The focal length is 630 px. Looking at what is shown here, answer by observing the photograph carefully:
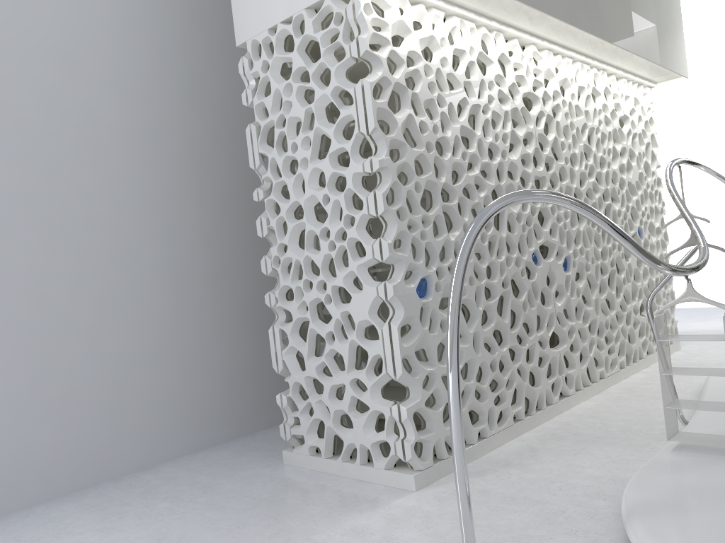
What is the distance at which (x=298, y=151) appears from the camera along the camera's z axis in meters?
4.26

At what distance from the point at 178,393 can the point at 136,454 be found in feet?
1.84

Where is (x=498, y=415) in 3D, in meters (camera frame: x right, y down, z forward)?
(0.98, 1.04, 4.51)

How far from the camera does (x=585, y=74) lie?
609 cm

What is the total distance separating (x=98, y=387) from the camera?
472 cm

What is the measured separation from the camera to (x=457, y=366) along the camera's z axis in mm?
2743

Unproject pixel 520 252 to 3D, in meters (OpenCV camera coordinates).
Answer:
(1.30, -0.16, 5.15)

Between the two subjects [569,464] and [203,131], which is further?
[203,131]

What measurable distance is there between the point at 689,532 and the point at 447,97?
298cm

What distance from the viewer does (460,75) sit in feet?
14.7

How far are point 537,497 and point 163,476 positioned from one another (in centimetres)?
275

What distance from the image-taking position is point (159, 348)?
16.7 ft

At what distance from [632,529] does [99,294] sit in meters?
3.90

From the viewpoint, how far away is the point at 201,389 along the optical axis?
5.35 metres

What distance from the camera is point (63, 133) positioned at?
15.4 ft

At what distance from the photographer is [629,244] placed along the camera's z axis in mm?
3038

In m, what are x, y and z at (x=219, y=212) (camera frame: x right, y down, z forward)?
(-1.28, -0.53, 5.62)

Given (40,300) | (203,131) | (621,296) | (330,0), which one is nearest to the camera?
(330,0)

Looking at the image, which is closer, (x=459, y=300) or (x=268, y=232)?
(x=459, y=300)

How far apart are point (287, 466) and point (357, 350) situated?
111 centimetres

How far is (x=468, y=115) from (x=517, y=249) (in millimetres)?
1105

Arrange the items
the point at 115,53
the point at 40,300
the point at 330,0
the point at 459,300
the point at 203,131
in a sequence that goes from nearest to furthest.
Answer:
the point at 459,300 → the point at 330,0 → the point at 40,300 → the point at 115,53 → the point at 203,131

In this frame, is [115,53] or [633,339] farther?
[633,339]
